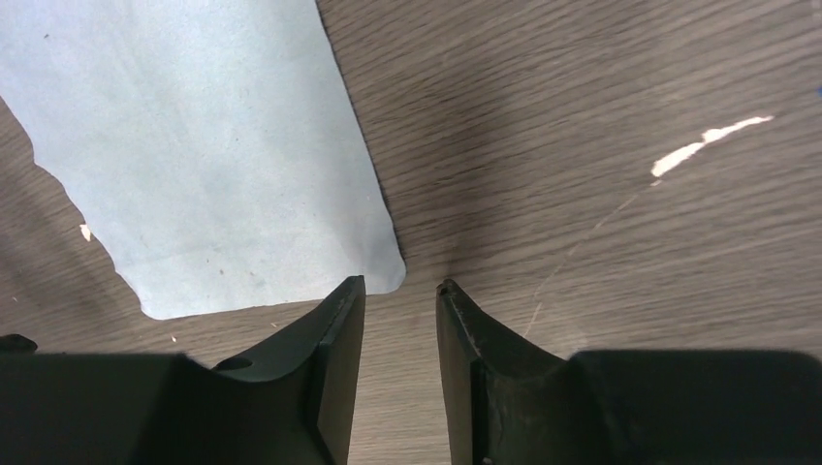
Q1. How far should I advance the hand so its fingertips are level with the white scratch at (669, 162)? Measure in inches.
A1. 0.4

Q2. aim check on the white scratch at (669, 162), tolerance 2 inches
A2. No

